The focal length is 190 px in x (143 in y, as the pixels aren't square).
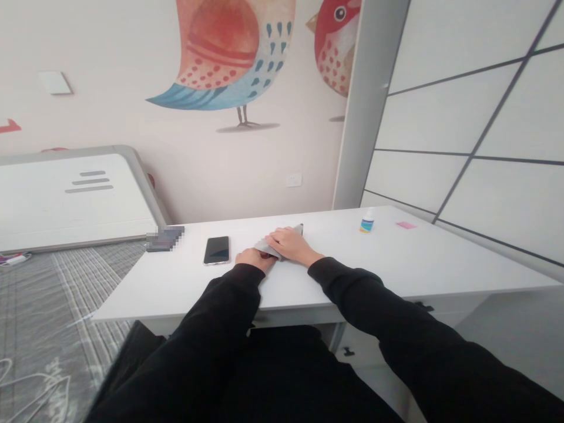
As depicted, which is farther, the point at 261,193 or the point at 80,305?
the point at 261,193

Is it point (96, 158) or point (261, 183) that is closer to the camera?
point (96, 158)

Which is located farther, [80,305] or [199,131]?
[199,131]

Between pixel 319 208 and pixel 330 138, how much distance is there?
0.516 meters

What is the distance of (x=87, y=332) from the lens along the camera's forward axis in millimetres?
407

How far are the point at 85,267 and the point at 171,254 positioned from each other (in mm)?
548

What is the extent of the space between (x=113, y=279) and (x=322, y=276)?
2.491 ft

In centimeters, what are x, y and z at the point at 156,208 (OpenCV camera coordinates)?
(-61.8, -1.6, 82.1)

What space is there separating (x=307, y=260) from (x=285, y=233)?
0.306ft

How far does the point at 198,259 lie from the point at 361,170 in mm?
901

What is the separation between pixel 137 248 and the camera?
2.624ft

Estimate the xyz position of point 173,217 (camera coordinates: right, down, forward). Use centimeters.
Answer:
(-63.3, 4.7, 98.7)

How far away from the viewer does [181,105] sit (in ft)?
2.415

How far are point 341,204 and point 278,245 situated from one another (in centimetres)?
80.1

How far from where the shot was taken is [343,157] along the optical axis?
1019mm

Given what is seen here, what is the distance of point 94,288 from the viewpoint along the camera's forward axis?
1.798ft

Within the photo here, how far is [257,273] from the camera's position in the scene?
395 mm

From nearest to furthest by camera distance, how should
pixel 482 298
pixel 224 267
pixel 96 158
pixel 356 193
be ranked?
pixel 224 267 < pixel 482 298 < pixel 96 158 < pixel 356 193

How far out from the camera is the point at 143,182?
2.439ft

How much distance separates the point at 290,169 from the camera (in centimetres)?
105.8

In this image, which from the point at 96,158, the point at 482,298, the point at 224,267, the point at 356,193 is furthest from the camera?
the point at 356,193

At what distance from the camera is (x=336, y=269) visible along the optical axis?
394 millimetres

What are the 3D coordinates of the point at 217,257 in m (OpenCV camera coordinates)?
(-0.176, 0.169, 0.485)
